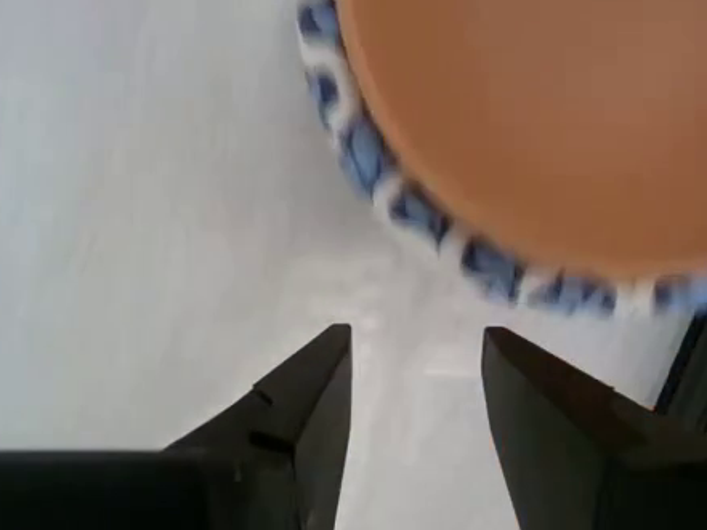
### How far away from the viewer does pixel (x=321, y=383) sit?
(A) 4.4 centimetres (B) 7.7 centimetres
B

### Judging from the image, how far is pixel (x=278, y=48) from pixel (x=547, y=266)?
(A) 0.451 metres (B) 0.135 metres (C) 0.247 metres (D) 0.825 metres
B

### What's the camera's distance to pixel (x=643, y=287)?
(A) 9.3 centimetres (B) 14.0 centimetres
B

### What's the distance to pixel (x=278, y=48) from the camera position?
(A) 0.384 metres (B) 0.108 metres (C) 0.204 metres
C

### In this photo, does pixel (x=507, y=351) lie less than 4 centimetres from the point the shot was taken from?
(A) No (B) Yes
A

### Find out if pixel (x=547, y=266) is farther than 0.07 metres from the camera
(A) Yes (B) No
A

